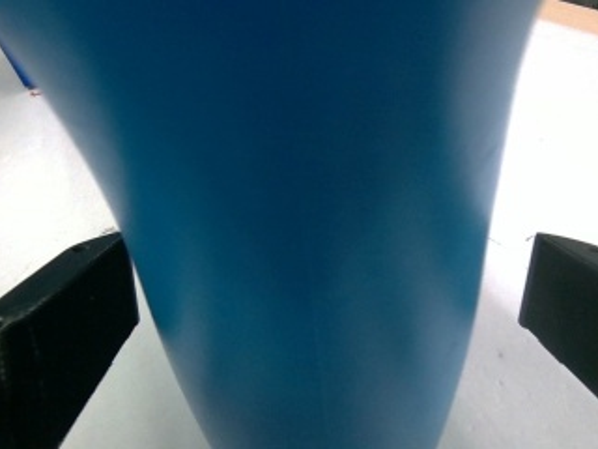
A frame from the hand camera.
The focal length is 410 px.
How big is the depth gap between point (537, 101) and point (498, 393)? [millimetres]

109 millimeters

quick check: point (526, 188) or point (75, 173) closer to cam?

point (526, 188)

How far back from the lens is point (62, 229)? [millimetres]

196 millimeters

